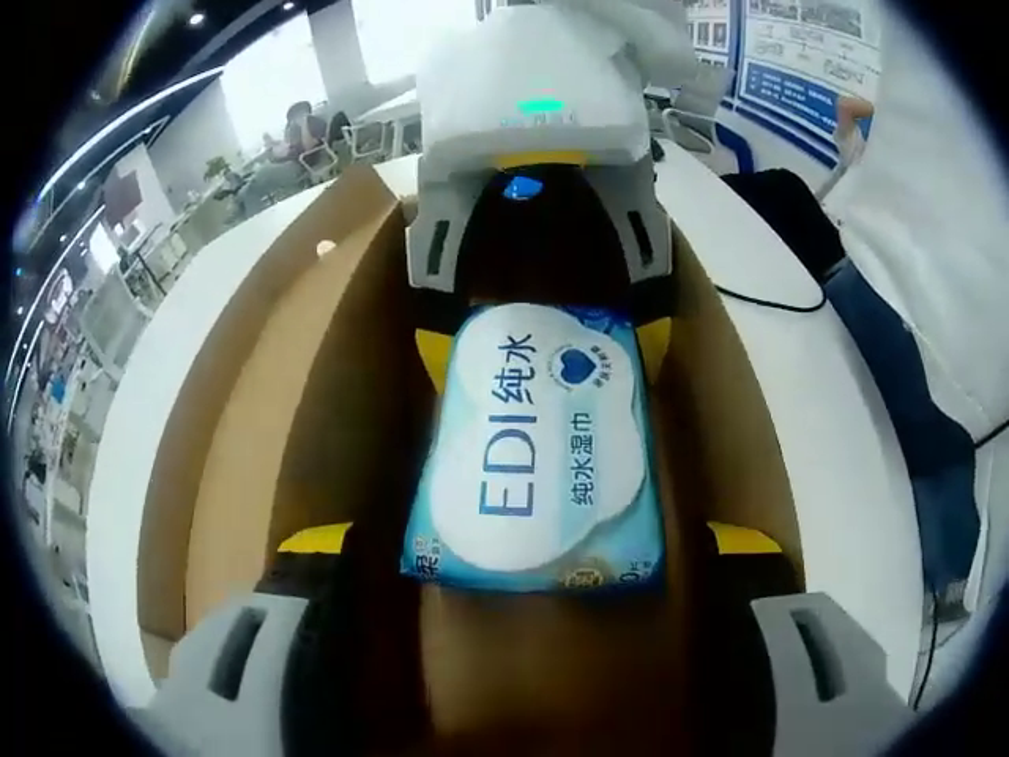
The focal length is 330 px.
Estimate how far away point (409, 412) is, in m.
0.176
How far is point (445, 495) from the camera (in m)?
0.105
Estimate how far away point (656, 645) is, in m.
0.112
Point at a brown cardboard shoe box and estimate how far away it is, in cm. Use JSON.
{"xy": [309, 393], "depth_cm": 10.1}
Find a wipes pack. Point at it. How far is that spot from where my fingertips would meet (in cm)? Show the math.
Where the fingertips would meet: pixel (516, 511), depth ≈ 12.4 cm
Wipes pack: pixel (538, 500), depth ≈ 10.1 cm
Ahead = object depth - fingertip depth = 10.1 - 12.4 = -2.3 cm
Right of the fingertips ≈ 0.7 cm
Down from the fingertips ≈ -1.3 cm
Distance = √(ahead² + right² + down²) = √((-2.3)² + 0.7² + (-1.3)²) = 2.7 cm
